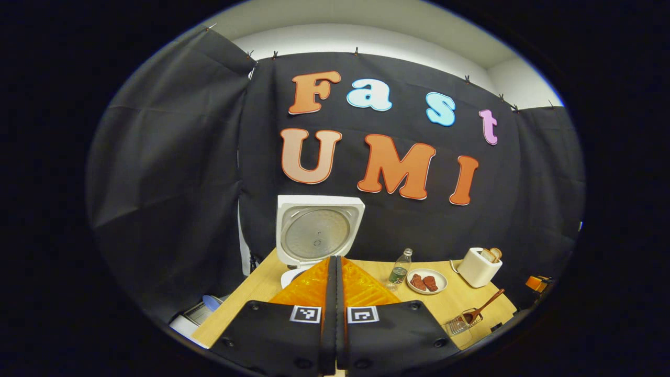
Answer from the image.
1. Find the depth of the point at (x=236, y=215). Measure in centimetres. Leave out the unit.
90.1
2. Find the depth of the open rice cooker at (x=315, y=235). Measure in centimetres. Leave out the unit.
43.7
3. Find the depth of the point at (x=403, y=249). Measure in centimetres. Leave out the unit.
82.6
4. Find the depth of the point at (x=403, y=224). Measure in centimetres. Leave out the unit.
80.5
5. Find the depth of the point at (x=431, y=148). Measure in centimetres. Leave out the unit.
71.6
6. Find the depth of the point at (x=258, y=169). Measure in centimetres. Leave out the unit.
88.5
